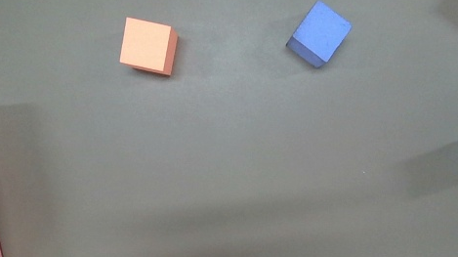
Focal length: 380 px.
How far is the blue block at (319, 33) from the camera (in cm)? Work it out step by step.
Actual size ≈ 7.2 cm
Opposite edges: (302, 58), (335, 13)
Size in pixels = √((335 - 302)² + (58 - 13)²) = 56 px
Depth = focal length × actual size / size in pixels = 380 × 7.2 / 56 = 48.9 cm
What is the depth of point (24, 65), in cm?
56.2
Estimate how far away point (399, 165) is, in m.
0.590
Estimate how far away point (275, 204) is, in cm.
59.8
